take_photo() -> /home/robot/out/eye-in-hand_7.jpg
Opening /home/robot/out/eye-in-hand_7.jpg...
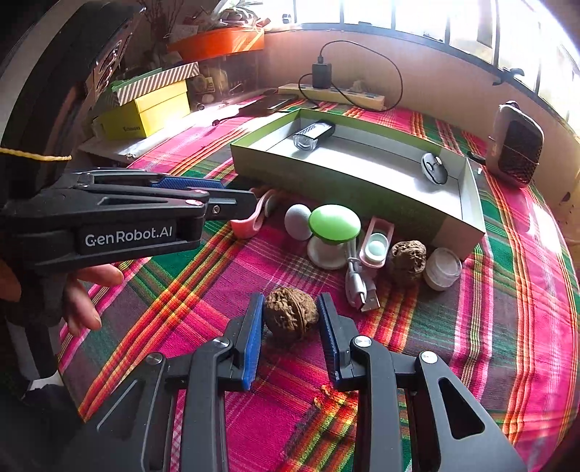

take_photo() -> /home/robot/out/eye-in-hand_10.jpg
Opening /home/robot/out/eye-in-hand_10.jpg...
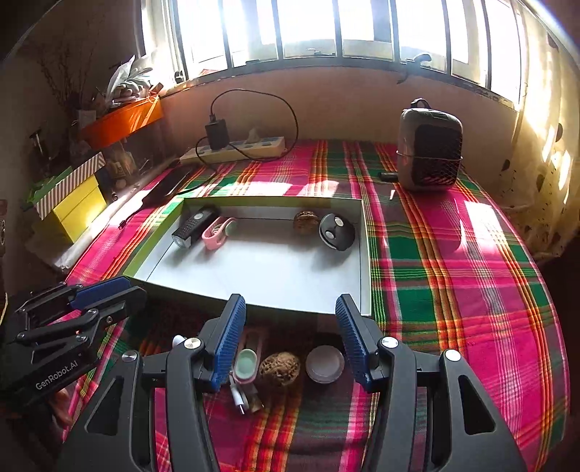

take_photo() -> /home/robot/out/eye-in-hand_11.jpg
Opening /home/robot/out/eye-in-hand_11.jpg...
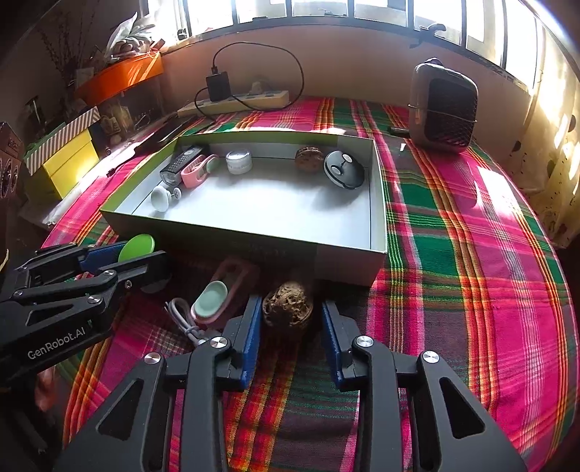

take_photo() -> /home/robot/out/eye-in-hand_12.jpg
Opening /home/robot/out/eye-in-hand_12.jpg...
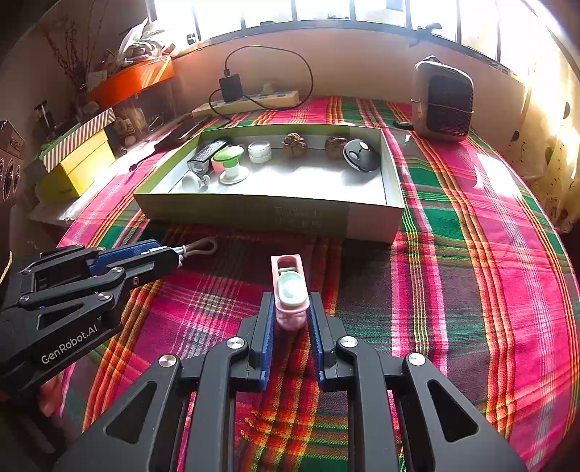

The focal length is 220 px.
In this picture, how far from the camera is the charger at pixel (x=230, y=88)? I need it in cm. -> About 41.3cm
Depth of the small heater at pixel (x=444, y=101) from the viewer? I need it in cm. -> About 22.3cm
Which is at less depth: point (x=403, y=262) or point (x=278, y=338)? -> Point (x=278, y=338)
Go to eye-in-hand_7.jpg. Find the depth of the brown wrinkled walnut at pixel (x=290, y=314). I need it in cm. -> About 10.2cm
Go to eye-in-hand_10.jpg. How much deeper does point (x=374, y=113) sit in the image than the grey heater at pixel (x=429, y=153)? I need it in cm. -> About 18.4cm
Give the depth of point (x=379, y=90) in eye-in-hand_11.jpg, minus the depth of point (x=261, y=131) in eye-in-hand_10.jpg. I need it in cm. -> -13.1cm
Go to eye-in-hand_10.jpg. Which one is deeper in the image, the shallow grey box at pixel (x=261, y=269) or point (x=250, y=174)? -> Point (x=250, y=174)
